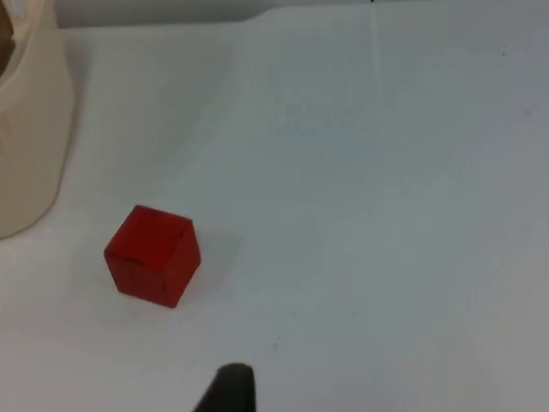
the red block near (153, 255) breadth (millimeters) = 66
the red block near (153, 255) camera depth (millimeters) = 428
